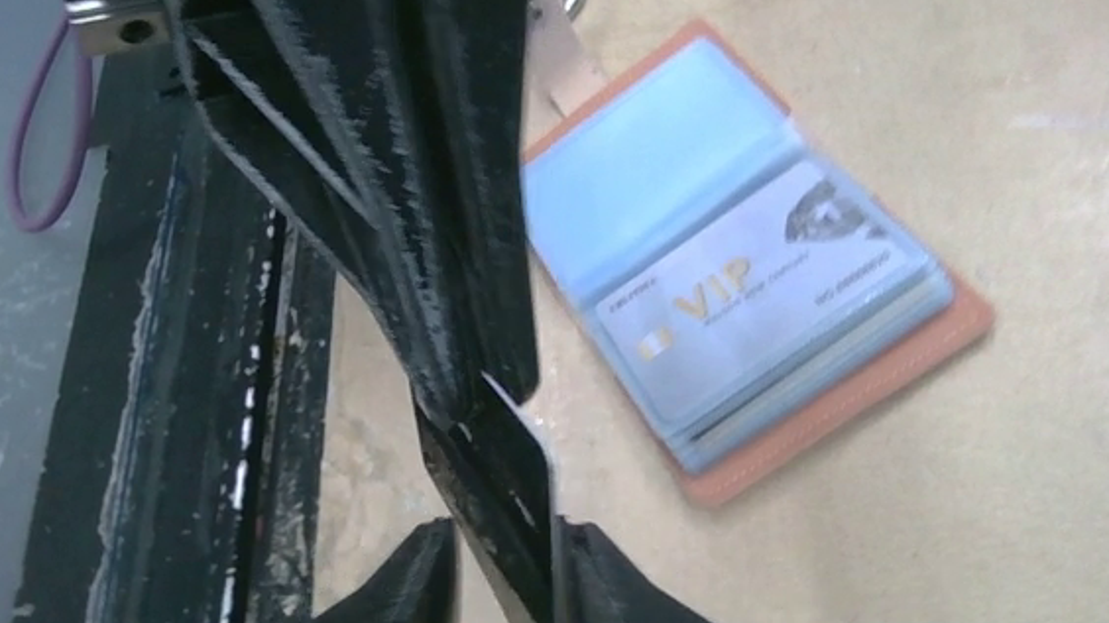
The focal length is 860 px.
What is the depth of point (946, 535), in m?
0.240
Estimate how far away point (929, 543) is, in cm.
24.1
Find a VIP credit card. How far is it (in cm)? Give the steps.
Position in the image: (801, 258)
Opposite edges: (628, 383), (876, 206)
Apparent span = sqrt((876 - 628)^2 + (383 - 206)^2) = 305 px
True span: about 9.3 cm
Depth = focal length * true span / apparent span = 860 * 9.3 / 305 = 26.2 cm
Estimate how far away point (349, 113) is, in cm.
11.7
